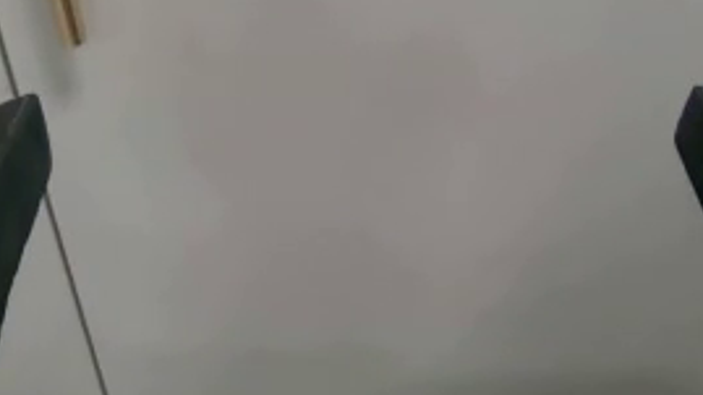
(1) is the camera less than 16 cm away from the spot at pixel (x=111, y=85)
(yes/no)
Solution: No.
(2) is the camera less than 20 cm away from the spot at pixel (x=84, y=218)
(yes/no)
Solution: No.
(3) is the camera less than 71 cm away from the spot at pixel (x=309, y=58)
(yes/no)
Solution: Yes.
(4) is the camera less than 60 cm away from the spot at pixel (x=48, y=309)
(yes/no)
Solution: Yes.
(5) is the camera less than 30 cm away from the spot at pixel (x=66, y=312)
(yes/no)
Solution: No.
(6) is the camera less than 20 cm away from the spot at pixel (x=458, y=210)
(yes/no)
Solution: No.
